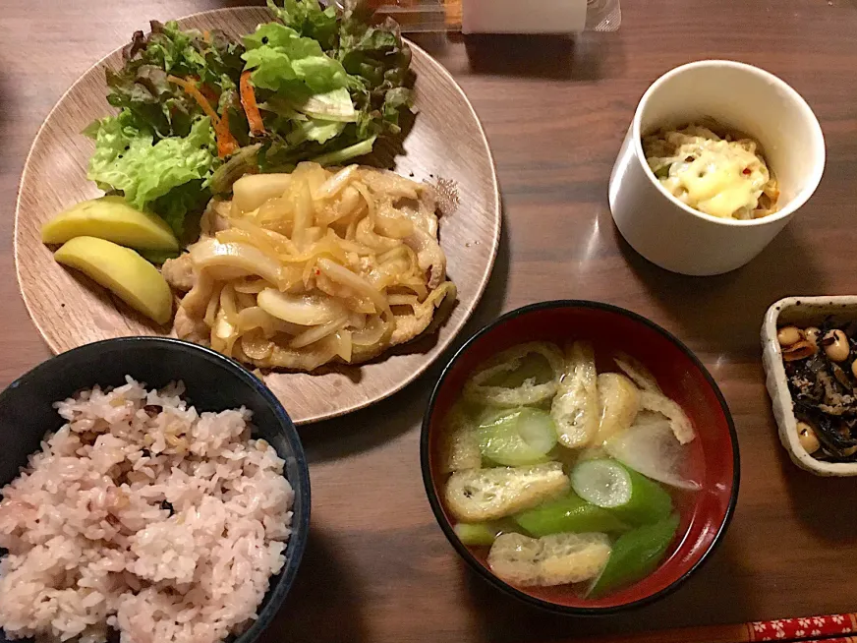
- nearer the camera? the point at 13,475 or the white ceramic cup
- the point at 13,475
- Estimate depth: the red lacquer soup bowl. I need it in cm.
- roughly 40.3 centimetres
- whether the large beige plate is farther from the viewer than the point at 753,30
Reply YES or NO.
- NO
